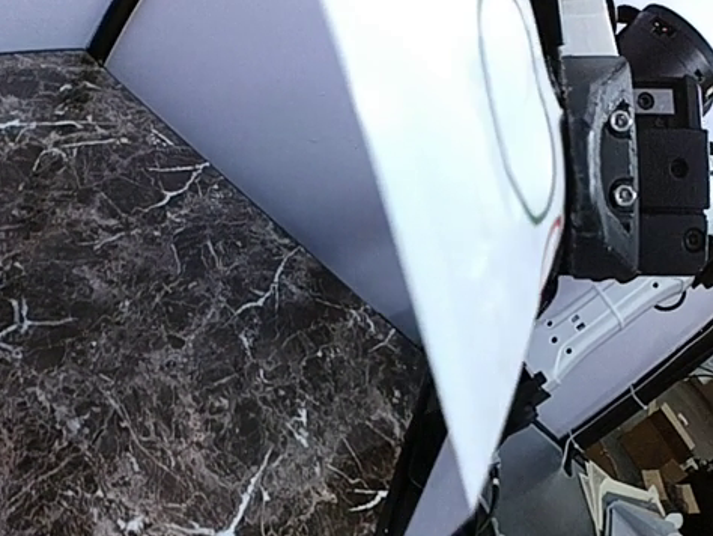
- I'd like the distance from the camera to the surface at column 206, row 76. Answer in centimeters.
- Around 73.4 cm
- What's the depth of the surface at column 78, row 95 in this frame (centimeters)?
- Around 59.3 cm
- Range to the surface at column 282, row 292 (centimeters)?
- Around 58.7 cm
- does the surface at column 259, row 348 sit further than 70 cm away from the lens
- No
